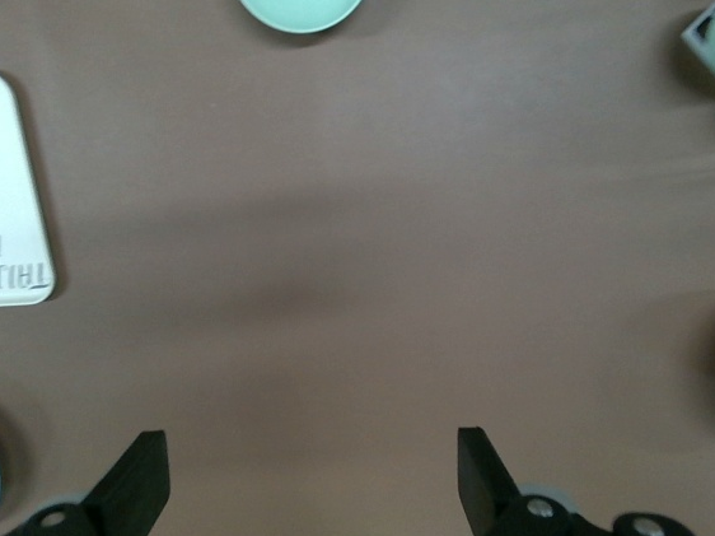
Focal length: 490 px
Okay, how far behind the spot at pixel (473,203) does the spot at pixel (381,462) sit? 87 millimeters.
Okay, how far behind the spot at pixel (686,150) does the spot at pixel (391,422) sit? 95 millimeters.
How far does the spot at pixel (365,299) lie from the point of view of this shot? 567 millimeters.
